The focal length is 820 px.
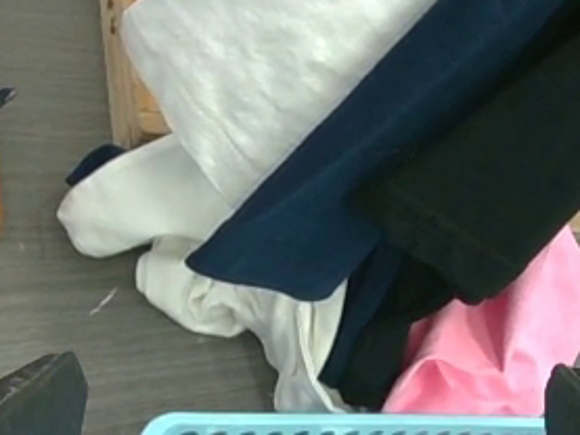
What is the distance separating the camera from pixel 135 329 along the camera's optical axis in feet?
1.57

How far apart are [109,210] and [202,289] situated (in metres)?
0.07

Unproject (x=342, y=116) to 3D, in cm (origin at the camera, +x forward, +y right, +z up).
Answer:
(26.1, 1.7, 3.1)

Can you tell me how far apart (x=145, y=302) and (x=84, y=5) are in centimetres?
23.6

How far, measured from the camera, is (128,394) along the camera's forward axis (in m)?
0.46

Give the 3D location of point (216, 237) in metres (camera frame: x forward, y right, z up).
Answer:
(0.298, -0.026, -0.008)

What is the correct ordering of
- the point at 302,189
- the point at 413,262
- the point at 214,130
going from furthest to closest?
the point at 413,262, the point at 214,130, the point at 302,189

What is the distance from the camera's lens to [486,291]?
0.30 metres

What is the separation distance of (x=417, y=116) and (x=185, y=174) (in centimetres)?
23.2

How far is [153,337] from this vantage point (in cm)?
48.1

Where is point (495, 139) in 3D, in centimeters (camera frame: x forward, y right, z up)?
(25.2, 6.3, 2.4)

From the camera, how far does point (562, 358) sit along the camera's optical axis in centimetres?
58.9

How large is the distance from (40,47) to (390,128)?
0.37m

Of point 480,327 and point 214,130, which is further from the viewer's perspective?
point 480,327

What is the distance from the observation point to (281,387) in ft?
1.55

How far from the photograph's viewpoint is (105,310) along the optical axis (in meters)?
0.48

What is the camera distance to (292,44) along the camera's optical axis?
265 mm

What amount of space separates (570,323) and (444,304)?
20.5cm

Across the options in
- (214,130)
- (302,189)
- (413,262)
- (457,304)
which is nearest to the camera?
(302,189)

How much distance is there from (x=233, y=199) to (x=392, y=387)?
0.657ft

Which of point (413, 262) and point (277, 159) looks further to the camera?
point (413, 262)

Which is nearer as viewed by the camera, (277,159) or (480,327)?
(277,159)

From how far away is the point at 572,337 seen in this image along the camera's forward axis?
0.60 meters
